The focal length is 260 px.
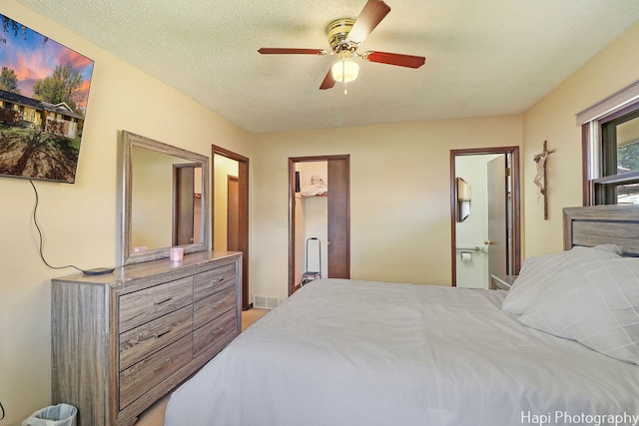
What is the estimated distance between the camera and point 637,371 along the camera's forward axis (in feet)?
3.05

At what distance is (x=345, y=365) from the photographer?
1.02 meters

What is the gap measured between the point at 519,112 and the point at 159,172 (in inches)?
152

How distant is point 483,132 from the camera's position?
10.3 feet

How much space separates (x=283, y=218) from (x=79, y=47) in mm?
2579

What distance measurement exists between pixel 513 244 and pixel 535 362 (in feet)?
8.34

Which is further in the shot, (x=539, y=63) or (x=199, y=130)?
(x=199, y=130)

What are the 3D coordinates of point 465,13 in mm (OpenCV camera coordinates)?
(856, -1169, 1527)

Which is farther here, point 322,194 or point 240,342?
point 322,194

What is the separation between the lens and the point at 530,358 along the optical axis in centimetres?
101

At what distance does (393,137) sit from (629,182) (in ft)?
7.03

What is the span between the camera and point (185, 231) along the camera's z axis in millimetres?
2570

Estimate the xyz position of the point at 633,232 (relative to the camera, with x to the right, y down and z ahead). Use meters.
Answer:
(1.80, 0.11, 1.50)

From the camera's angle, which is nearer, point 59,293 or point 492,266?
point 59,293

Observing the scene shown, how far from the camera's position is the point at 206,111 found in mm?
2893

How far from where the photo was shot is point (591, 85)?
198 centimetres

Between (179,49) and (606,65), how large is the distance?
3023 millimetres

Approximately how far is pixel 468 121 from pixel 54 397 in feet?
14.3

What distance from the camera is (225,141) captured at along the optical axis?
10.6 feet

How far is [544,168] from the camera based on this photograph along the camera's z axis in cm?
256

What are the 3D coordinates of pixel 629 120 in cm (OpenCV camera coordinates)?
(210, -63, 177)

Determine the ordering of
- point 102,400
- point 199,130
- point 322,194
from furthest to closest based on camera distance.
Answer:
1. point 322,194
2. point 199,130
3. point 102,400

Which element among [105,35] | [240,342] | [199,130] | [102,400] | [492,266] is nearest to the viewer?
[240,342]
